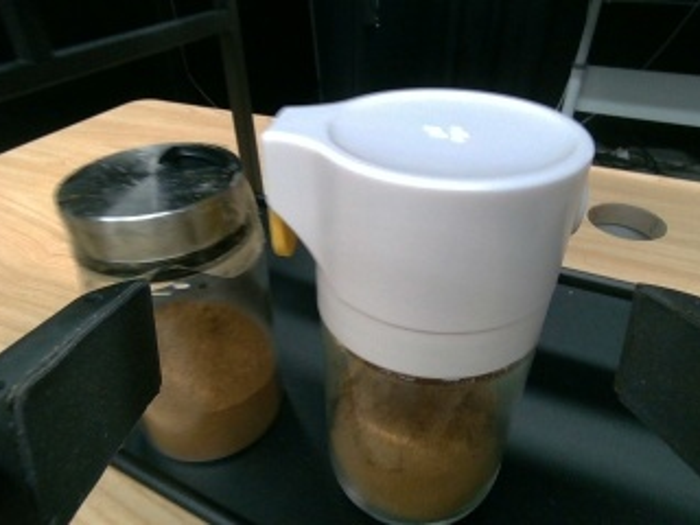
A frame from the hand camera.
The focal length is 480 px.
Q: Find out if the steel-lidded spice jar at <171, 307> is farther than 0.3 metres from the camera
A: no
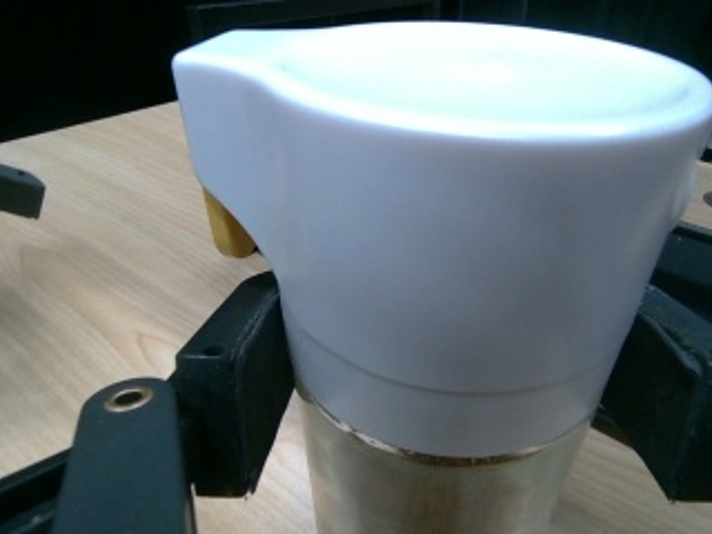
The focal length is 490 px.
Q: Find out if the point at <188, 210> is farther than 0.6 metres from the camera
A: no
